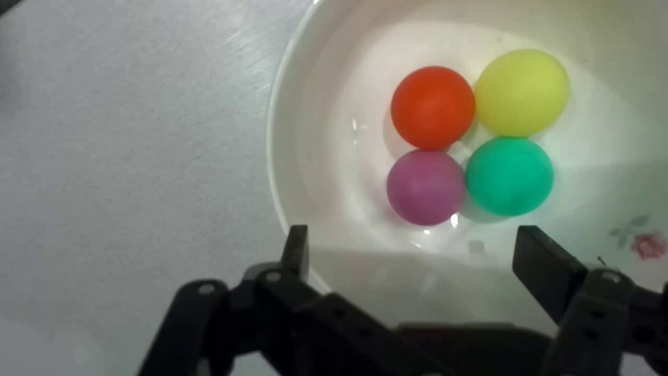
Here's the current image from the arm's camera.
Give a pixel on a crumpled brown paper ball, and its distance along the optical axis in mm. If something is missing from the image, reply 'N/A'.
N/A

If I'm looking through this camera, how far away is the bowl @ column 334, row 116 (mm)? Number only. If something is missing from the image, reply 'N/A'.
189

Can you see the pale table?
Yes

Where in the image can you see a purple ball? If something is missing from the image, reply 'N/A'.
column 427, row 186

